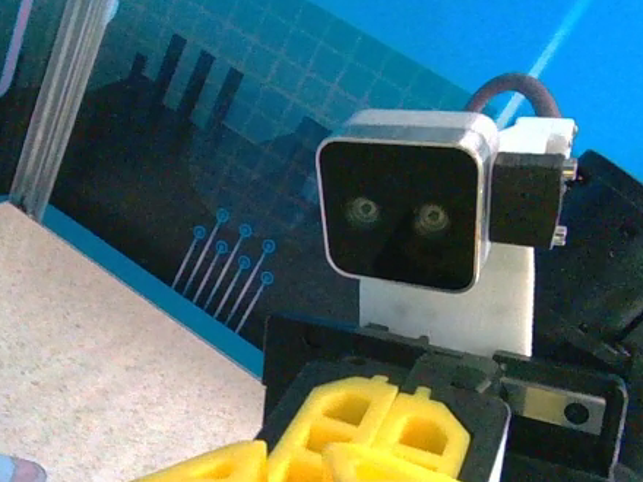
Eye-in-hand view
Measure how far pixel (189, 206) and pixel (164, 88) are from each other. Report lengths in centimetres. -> Around 15.3 cm.
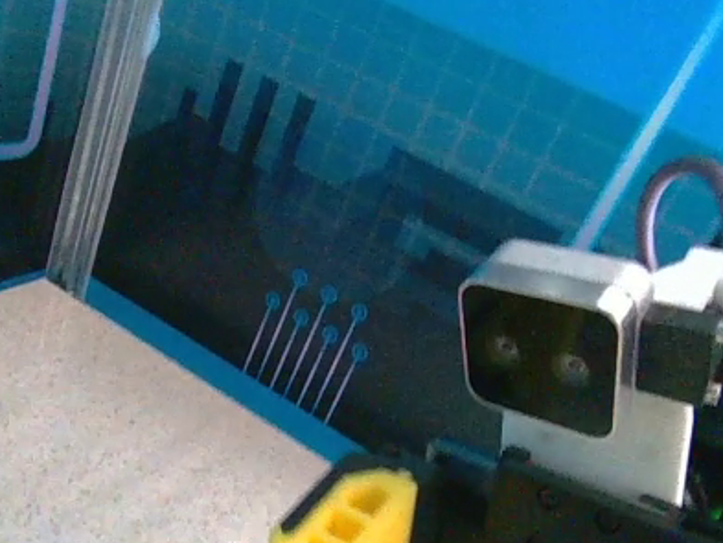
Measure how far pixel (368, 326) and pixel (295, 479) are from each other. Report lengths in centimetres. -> Around 17.1 cm.
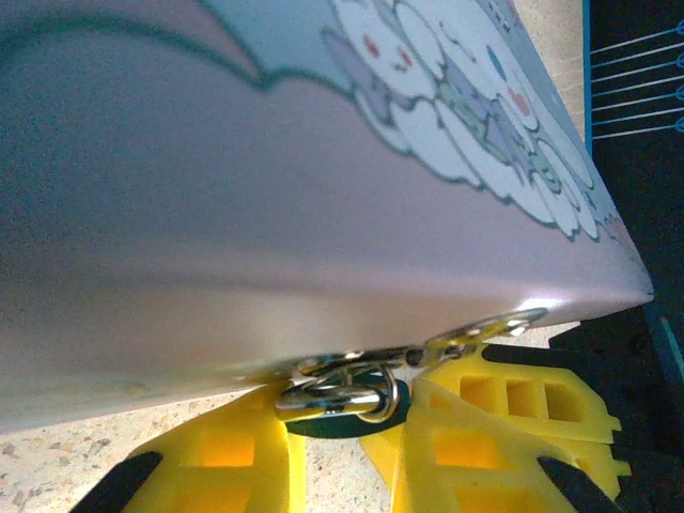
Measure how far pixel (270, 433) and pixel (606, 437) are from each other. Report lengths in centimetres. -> Around 9.5 cm.
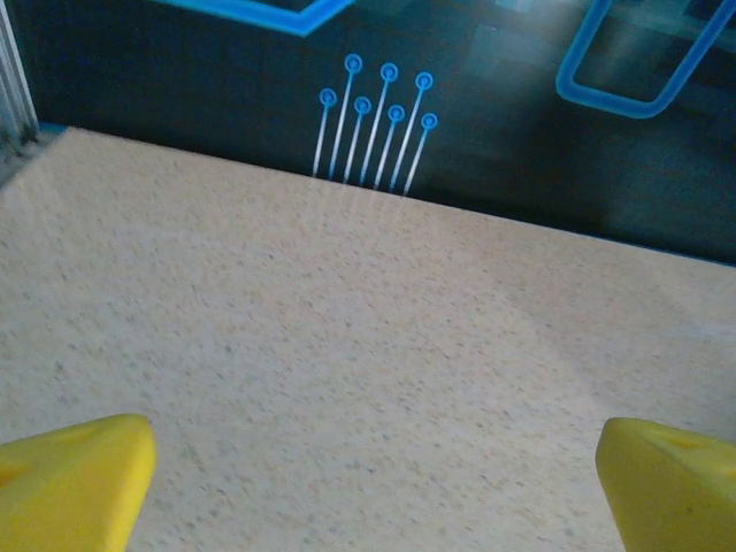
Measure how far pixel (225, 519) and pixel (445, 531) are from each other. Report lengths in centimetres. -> Around 12.8 cm.
